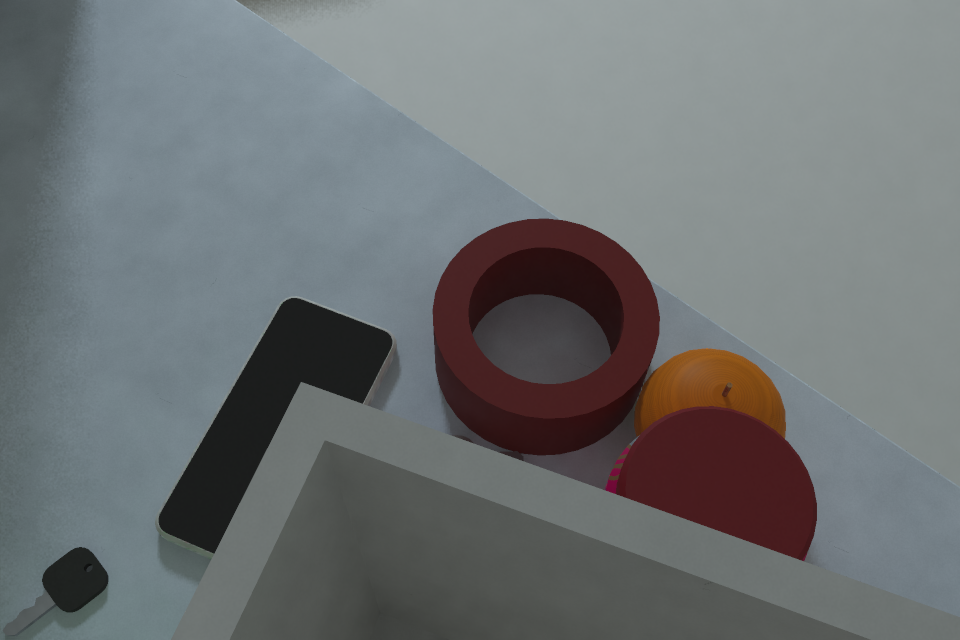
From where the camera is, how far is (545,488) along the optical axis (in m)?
0.275

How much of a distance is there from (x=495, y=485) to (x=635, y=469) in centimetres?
10.9

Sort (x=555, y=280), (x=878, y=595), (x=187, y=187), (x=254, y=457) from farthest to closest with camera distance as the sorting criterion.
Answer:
1. (x=187, y=187)
2. (x=555, y=280)
3. (x=254, y=457)
4. (x=878, y=595)

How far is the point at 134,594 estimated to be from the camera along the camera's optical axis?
18.79 inches

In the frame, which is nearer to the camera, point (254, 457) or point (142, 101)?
point (254, 457)

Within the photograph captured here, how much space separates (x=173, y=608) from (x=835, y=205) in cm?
132.4

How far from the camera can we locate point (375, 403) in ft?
1.723

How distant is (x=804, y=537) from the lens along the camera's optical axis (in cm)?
35.9

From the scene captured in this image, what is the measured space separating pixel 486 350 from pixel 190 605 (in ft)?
0.975

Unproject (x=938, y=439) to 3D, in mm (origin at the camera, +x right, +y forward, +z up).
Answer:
(622, 1383, -162)

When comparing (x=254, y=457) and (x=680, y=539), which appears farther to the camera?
(x=254, y=457)

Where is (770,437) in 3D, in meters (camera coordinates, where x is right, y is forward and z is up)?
(0.108, 0.377, -0.043)

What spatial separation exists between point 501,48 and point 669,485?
4.695ft

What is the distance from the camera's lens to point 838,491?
1.662 feet

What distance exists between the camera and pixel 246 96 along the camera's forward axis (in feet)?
2.033

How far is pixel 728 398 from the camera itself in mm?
458

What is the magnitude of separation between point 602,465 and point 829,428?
0.120 m

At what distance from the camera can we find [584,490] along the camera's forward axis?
0.903 ft

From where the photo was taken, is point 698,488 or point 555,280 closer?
point 698,488

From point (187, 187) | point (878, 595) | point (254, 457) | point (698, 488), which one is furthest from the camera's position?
point (187, 187)

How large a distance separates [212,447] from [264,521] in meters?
0.246

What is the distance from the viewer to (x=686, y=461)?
372 millimetres

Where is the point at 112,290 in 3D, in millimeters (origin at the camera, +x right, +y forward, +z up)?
(-200, 554, 16)
